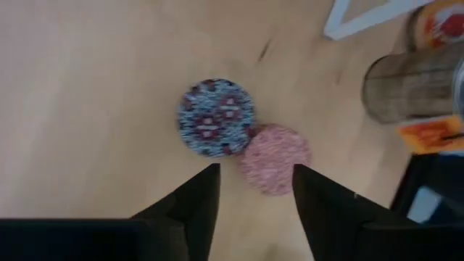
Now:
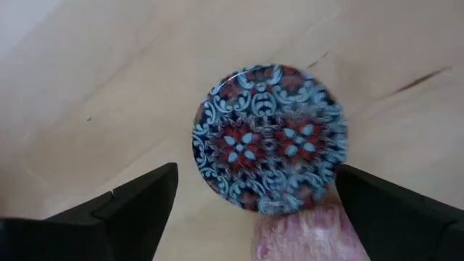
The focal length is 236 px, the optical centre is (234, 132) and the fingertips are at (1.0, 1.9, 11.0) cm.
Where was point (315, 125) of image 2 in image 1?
[232, 98]
